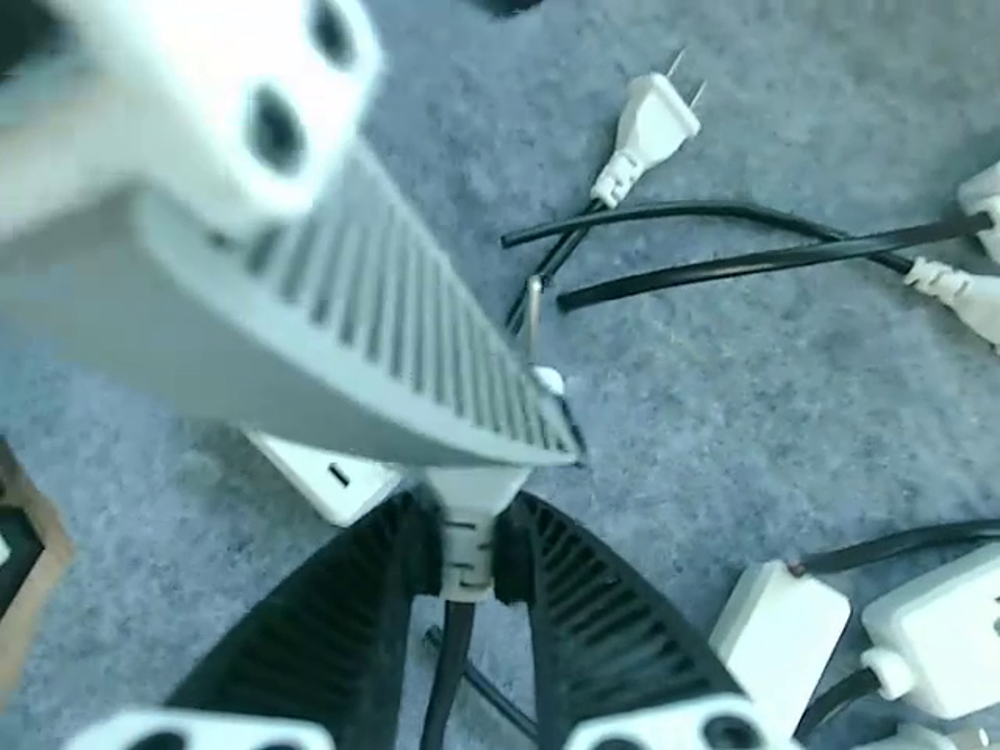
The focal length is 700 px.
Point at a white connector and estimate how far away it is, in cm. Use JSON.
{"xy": [778, 617], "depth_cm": 15.7}
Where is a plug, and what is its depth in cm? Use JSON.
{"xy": [658, 121], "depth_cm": 20.3}
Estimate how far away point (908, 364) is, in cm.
20.6
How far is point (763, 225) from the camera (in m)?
0.212
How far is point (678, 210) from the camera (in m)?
0.208
